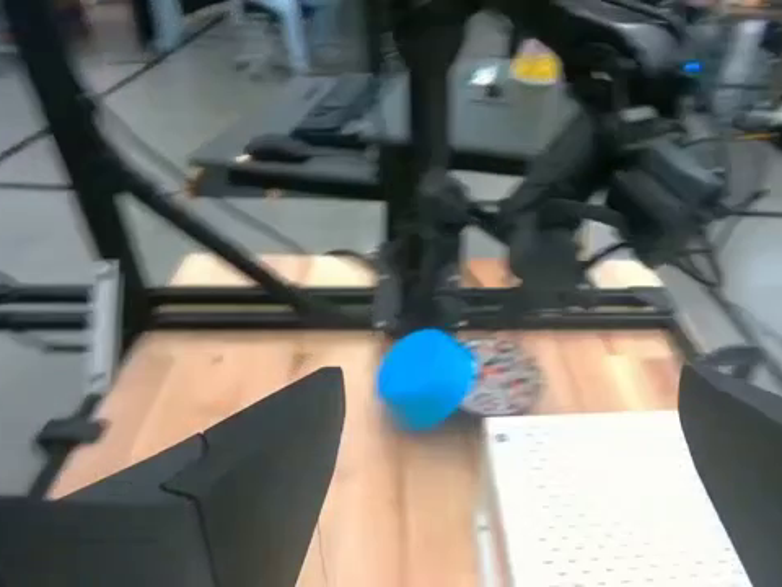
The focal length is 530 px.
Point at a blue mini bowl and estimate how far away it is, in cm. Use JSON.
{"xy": [429, 367], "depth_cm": 55.2}
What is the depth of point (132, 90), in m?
3.942
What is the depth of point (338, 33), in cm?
431.2
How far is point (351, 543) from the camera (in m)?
0.483
